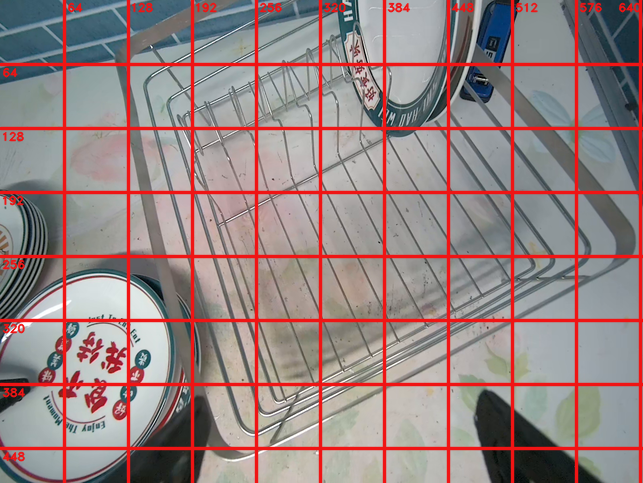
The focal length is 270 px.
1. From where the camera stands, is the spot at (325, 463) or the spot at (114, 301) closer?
spot at (325, 463)
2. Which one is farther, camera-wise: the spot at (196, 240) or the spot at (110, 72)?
spot at (110, 72)
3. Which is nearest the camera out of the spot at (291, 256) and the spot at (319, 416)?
spot at (319, 416)
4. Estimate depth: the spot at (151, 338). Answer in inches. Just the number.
12.2
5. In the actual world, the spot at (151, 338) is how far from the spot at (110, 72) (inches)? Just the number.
17.3
